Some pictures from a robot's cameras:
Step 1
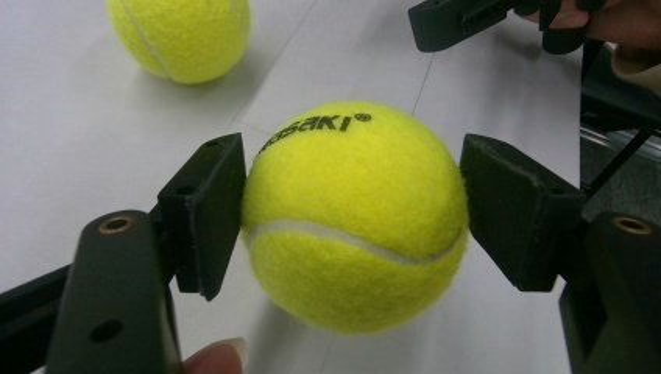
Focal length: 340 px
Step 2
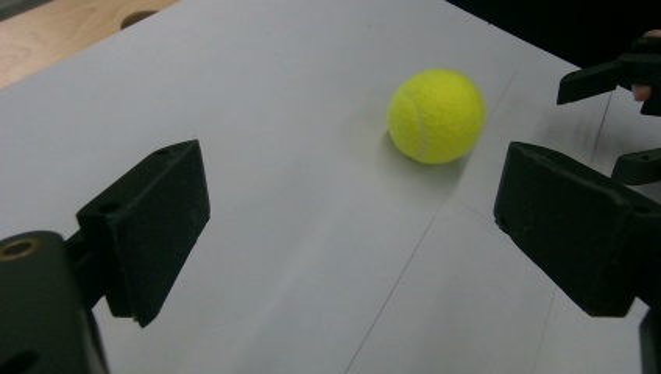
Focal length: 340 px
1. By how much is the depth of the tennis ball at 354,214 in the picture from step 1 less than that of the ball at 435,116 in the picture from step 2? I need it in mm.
139 mm.
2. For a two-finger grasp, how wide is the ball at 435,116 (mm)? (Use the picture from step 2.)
64 mm.
